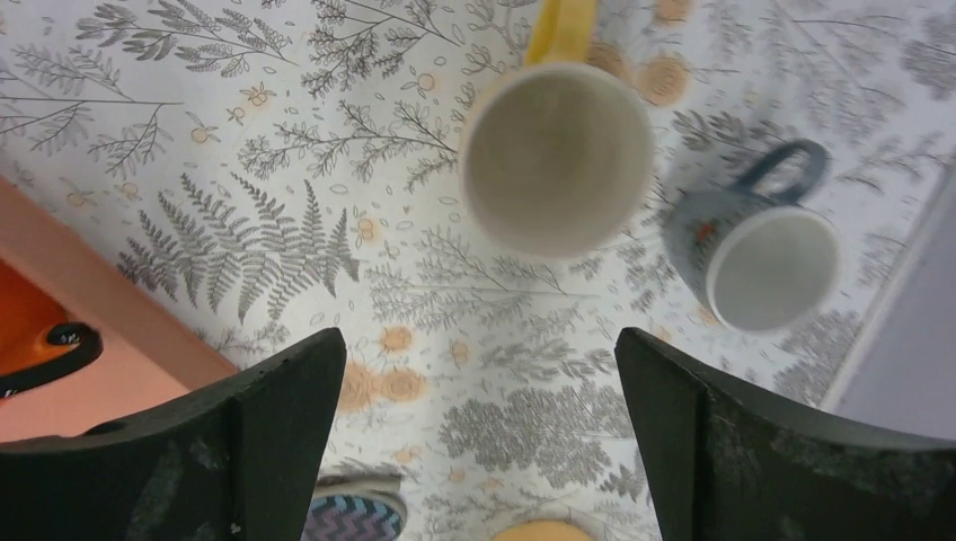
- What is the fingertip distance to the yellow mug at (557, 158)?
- 176 millimetres.
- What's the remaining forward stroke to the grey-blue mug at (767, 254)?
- 109 millimetres in the pointing direction.
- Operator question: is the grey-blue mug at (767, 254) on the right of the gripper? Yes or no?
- Yes.
